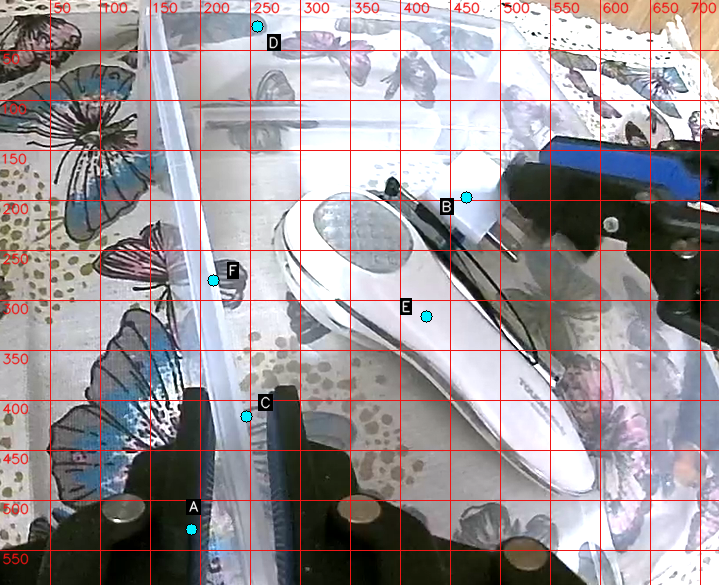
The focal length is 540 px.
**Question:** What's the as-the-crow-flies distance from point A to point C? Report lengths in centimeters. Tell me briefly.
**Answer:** Roughly 9.6 cm in a straight line.

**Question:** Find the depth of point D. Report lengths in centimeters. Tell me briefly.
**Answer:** About 17.6 cm from the camera.

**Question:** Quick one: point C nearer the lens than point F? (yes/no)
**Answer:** No

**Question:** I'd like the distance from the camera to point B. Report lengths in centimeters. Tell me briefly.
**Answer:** Approximately 20.7 cm.

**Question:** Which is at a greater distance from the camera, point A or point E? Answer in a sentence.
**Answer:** Point E is more distant.

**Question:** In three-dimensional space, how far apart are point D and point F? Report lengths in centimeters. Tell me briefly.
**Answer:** Around 11.4 cm.

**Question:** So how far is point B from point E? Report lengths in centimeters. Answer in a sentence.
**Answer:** That's roughly 6.0 cm.

